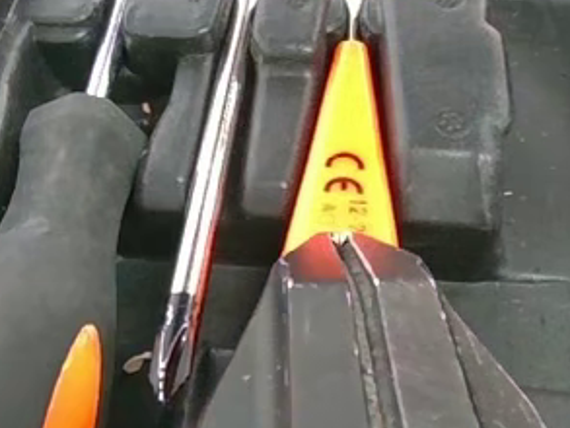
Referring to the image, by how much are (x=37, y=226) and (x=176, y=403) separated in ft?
0.103

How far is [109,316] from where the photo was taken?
0.105 metres

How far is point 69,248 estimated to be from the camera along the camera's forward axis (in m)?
0.106

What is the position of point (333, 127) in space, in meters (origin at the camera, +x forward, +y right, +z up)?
(0.122, 0.008, 0.014)

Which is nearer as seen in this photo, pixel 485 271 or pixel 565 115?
pixel 485 271

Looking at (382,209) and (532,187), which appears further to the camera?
(532,187)

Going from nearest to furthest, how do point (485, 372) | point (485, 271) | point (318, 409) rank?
point (318, 409) → point (485, 372) → point (485, 271)

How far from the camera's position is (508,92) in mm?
124

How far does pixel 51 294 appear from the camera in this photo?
10.1cm

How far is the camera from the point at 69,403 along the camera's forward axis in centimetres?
9.4

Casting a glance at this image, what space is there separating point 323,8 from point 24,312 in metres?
0.074

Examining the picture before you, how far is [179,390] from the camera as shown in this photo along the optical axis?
102 millimetres

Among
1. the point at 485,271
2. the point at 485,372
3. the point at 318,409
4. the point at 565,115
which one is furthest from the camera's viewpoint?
the point at 565,115

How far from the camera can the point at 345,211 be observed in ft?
0.366

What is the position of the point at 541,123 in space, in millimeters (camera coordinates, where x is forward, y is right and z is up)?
(144, 48, 17)

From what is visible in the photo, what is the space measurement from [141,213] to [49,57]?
0.038 metres

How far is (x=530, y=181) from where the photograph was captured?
136 millimetres

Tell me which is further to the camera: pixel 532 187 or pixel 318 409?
pixel 532 187

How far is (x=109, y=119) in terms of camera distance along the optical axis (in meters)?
0.121

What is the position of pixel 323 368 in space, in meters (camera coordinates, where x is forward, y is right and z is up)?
(0.090, 0.005, -0.018)

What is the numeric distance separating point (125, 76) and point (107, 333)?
0.052m

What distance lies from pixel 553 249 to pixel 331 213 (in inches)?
1.64

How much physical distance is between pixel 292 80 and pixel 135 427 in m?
0.062
